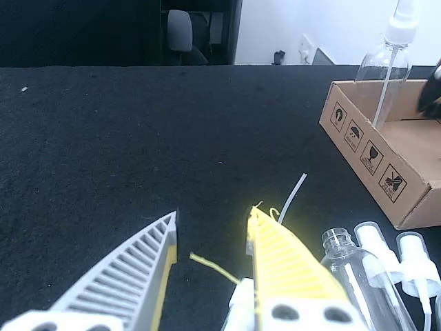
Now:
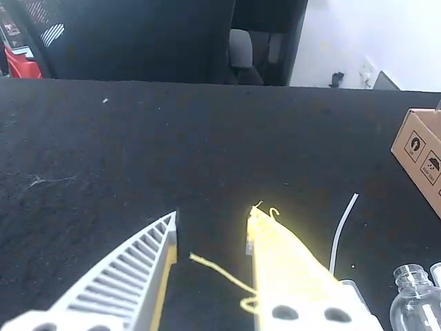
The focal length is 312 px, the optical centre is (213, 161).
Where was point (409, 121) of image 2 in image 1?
[333, 92]
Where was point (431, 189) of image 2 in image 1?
[354, 156]
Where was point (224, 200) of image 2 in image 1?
[158, 185]
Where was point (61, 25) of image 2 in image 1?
out of view
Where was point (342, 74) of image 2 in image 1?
[284, 53]
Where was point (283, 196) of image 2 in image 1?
[218, 175]
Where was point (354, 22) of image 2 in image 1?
[290, 0]
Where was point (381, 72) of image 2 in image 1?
[318, 49]
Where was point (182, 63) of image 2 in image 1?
[116, 45]
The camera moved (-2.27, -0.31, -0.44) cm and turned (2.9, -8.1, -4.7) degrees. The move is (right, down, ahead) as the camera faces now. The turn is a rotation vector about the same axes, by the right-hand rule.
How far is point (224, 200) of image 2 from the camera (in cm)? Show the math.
Same point in image 1: (158, 185)
Lens distortion: small
With the camera's turn undone = (158, 185) rotated by (-2.9, 8.1, 4.7) degrees = (200, 198)
Shift in x = 200 − 224 = -24 px
Pixels from centre = 200 − 213 = -13 px
Depth = (focal length × move right − pixels from centre × move ahead) ÷ shift = (312 × (-2.27) − (-13) × (-0.44)) ÷ (-24) = (-708.24 − 5.72) ÷ (-24) = -713.96 ÷ (-24) = 29.7 cm
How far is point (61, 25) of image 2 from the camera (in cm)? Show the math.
Same point in image 1: out of view, so can't triangulate
Depth ≈ 68.3 cm
